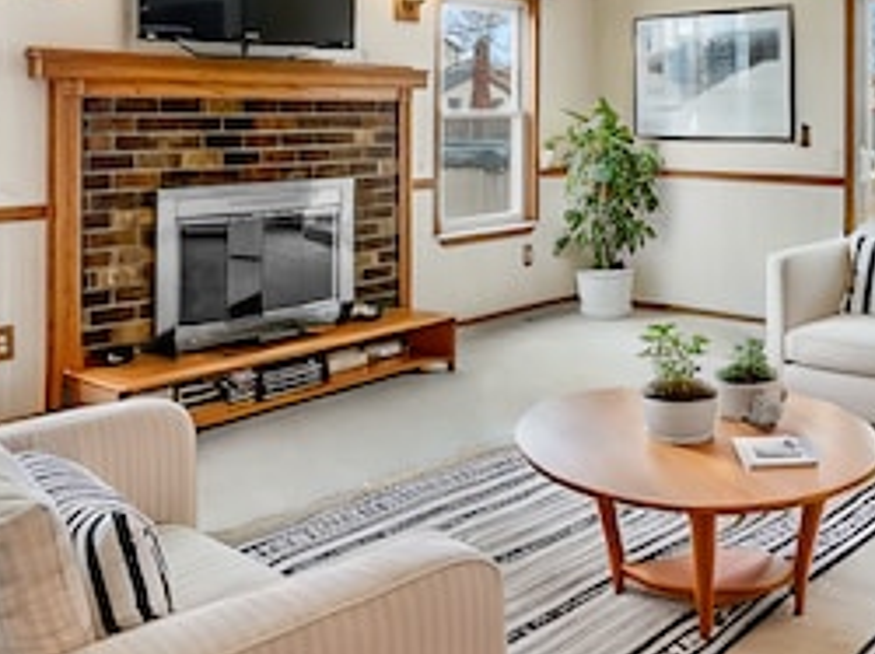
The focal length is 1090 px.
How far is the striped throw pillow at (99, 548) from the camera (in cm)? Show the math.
Endpoints: (32, 451), (120, 633)
True size ≈ 26.6 cm
Apparent size = √((120 - 32)² + (633 - 451)²) = 202 px
Depth = focal length × true size / apparent size = 1090 × 26.6 / 202 = 143.5 cm
